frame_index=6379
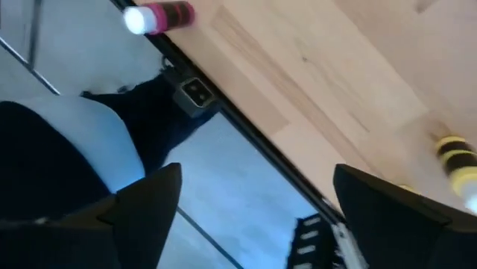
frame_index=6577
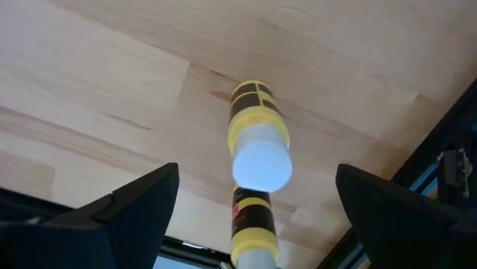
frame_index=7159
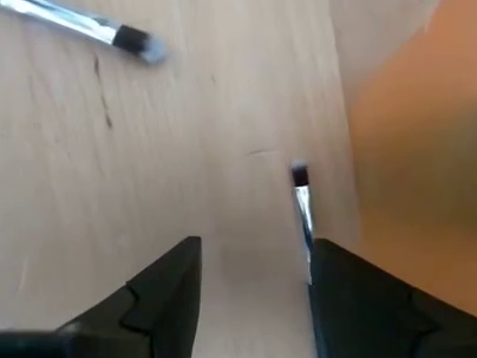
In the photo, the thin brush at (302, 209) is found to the right of the gripper.
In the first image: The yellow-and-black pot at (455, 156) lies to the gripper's right.
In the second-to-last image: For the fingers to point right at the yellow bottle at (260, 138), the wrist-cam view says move up.
